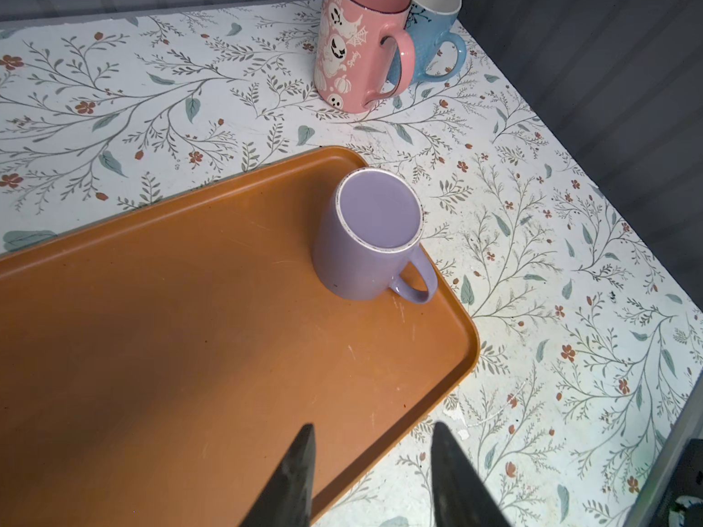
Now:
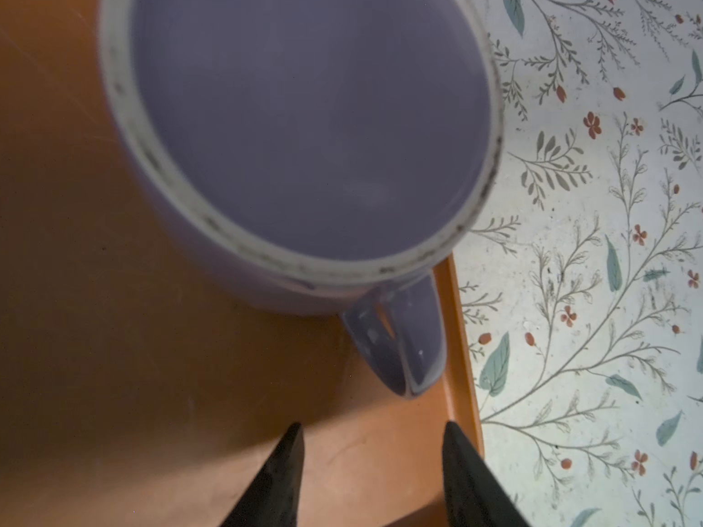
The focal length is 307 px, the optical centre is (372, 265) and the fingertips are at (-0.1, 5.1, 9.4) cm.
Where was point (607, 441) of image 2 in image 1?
[537, 306]
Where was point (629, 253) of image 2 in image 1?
[508, 216]
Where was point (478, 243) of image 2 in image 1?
[434, 241]
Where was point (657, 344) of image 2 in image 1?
[542, 252]
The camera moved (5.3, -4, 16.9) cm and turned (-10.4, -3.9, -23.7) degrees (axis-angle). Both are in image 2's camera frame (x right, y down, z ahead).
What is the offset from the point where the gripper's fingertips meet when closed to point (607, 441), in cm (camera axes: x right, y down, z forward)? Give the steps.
Same point in image 1: (537, 306)
Lens distortion: small
Corrected for the turn = (537, 306) rotated by (10.4, 3.9, 23.7) degrees = (540, 320)
Parallax in y = 320 - 441 = -121 px
Pixels from centre = 320 - 265 = 55 px
Depth = (focal length × move down - pixels from centre × move ahead) / parallax = (307 × (-4) - 55 × 16.9) / (-121) = (-1228 - 929.5) / (-121) = -2157.5 / (-121) = 17.8 cm
Right of the camera ≈ 13.7 cm
Down from the camera ≈ 9.5 cm
From the fingertips = (right, down, depth) - fingertips = (13.7, 9.5, 17.8) - (-0.1, 5.1, 9.4) = (13.8, 4.4, 8.4) cm
Between the fingers? no
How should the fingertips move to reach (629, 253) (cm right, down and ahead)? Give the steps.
Same point in image 1: (508, 216)
Lens distortion: small
Corrected for the turn = (508, 216) rotated by (10.4, 3.9, 23.7) degrees = (558, 224)
Parallax in x = 558 - 629 = -71 px
Pixels from centre = 558 - 372 = 186 px
Depth = (focal length × move right - pixels from centre × move ahead) / parallax = (307 × 5.3 - 186 × 16.9) / (-71) = (1627.1 - 3143.4) / (-71) = -1516.3 / (-71) = 21.4 cm
Right of the camera = (x - centre x) × depth / focal length = (629 - 372) × 21.4 / 307 = 17.9 cm
Down from the camera = (y - centre y) × depth / focal length = (253 - 265) × 21.4 / 307 = -0.8 cm
From the fingertips = (right, down, depth) - fingertips = (17.9, -0.8, 21.4) - (-0.1, 5.1, 9.4) = (18.0, -5.9, 12.0) cm
Between the fingers? no
